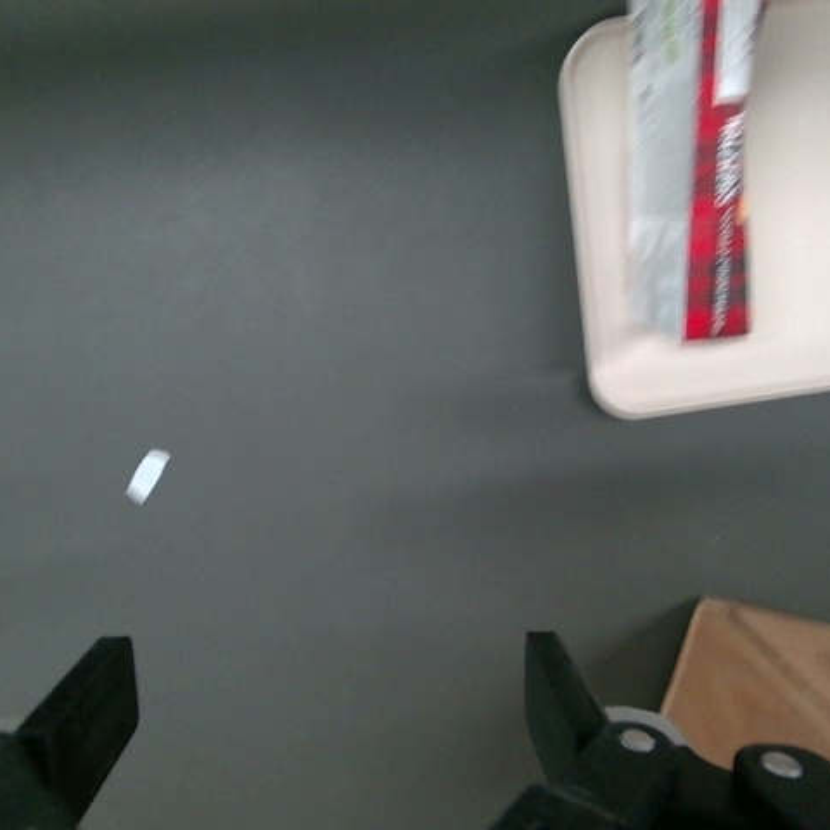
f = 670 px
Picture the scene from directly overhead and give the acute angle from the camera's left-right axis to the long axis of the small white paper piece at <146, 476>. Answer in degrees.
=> 60
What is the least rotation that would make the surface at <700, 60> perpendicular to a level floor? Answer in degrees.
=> 3
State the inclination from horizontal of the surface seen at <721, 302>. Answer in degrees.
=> 14
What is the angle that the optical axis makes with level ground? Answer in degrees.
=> 79
